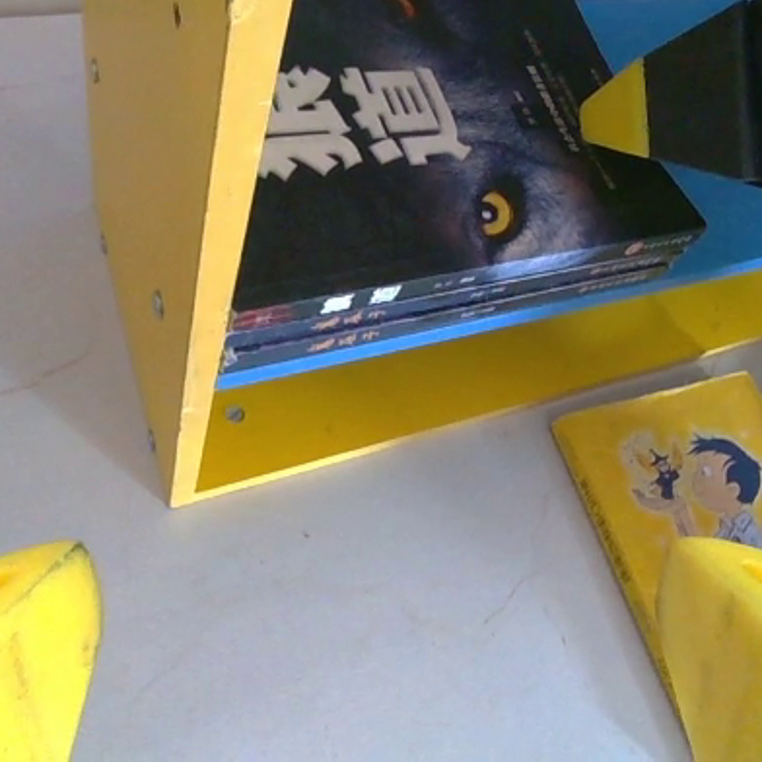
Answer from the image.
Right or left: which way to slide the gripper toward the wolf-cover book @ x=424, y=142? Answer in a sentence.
In the photo, the wolf-cover book @ x=424, y=142 is found to the right of the gripper.
